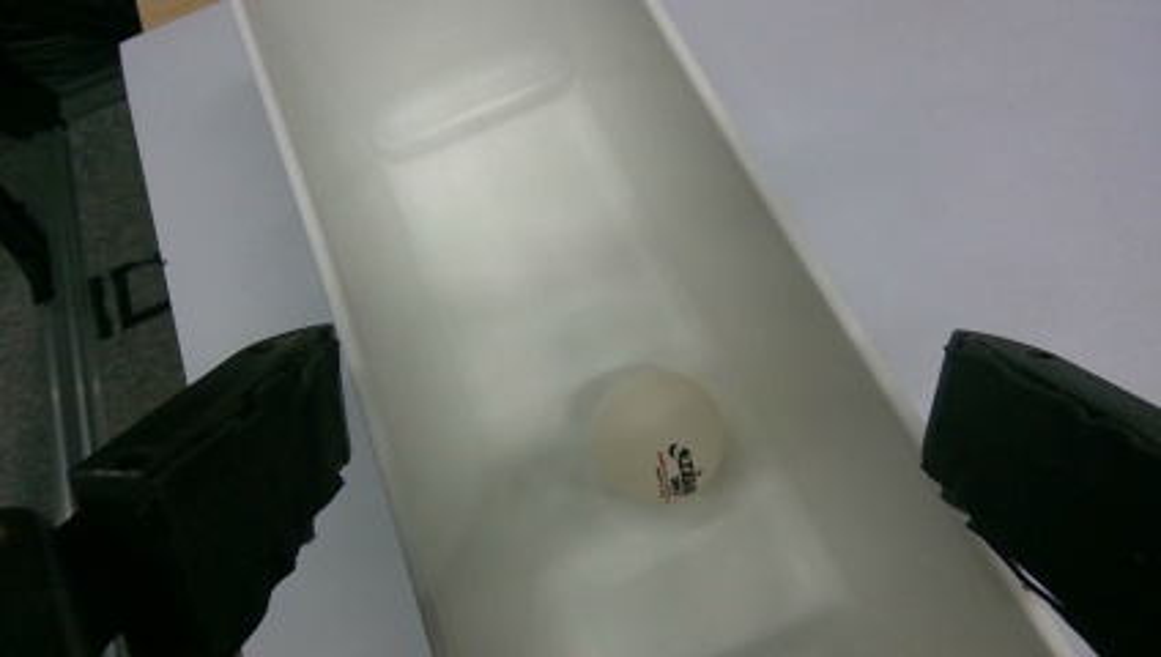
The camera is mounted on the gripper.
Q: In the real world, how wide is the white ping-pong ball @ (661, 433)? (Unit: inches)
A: 1.5
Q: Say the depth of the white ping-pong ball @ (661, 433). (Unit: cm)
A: 16.9
